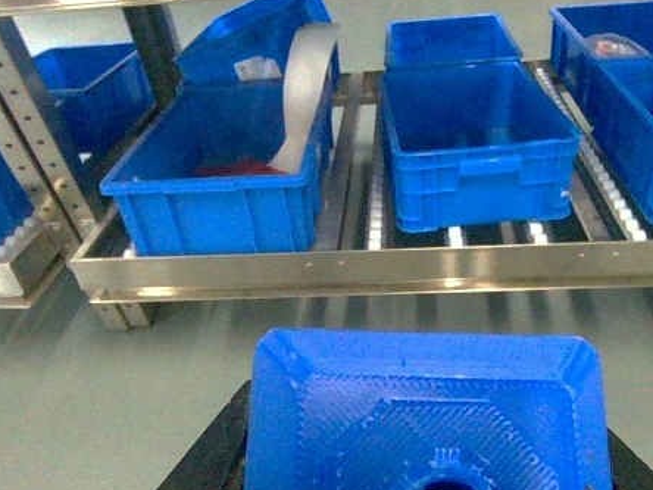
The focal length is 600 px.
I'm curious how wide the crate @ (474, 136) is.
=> About 32.9 centimetres
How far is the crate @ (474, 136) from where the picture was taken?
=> About 140.7 centimetres
